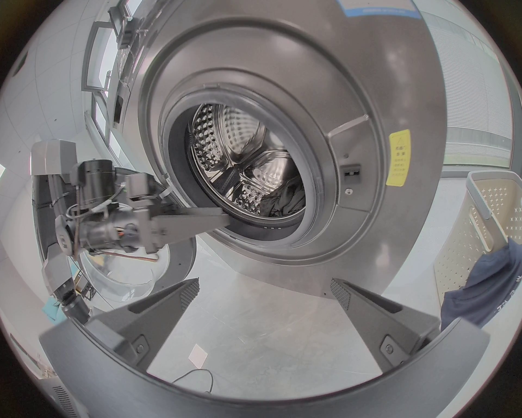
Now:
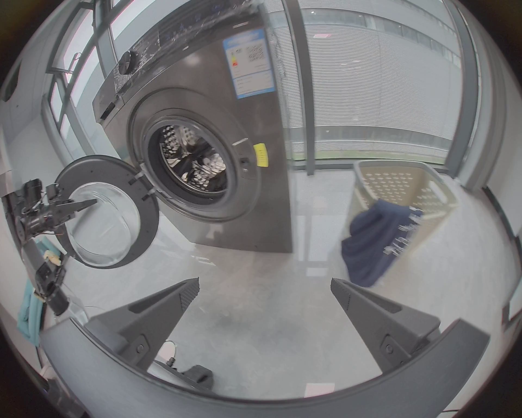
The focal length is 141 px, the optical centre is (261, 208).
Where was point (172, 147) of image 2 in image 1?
[213, 156]
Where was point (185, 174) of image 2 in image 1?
[230, 190]
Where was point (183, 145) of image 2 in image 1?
[227, 154]
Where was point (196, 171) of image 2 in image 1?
[244, 186]
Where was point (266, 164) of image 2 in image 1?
[402, 181]
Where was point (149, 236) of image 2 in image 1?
[182, 270]
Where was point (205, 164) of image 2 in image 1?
[255, 176]
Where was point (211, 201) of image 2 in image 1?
[269, 232]
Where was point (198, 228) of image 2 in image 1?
[246, 263]
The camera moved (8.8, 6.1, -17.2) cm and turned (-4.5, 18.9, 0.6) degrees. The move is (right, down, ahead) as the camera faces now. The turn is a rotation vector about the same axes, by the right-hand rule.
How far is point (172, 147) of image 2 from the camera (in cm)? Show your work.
In image 1: (213, 156)
Lens distortion: too large to triangulate
Depth ~ 59.0 cm
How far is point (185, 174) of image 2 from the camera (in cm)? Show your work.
In image 1: (230, 190)
Lens distortion: too large to triangulate
Depth ~ 61.4 cm
